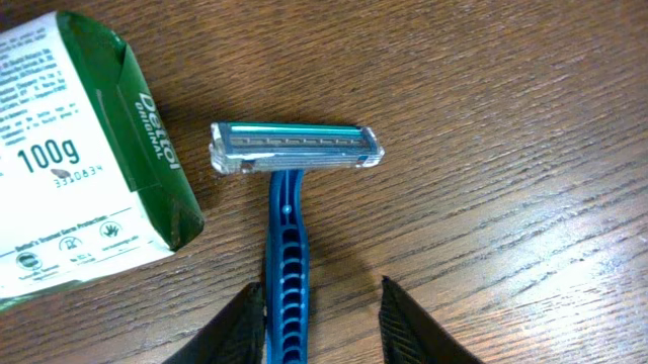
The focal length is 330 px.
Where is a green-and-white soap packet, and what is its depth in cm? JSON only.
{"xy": [81, 152], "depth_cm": 6.7}
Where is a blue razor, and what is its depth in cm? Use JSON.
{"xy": [287, 258], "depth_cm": 9.1}
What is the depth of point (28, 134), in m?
0.07
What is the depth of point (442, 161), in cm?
9.9
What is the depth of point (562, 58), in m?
0.10
